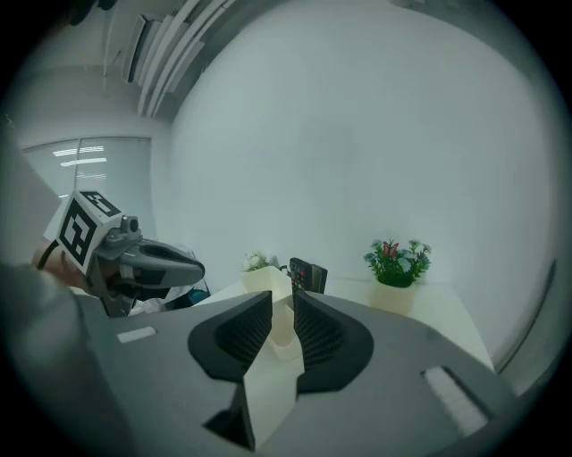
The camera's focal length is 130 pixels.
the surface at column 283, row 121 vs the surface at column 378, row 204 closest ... surface at column 378, row 204
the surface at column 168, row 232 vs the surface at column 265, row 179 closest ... surface at column 265, row 179
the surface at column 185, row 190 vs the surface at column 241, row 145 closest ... surface at column 241, row 145
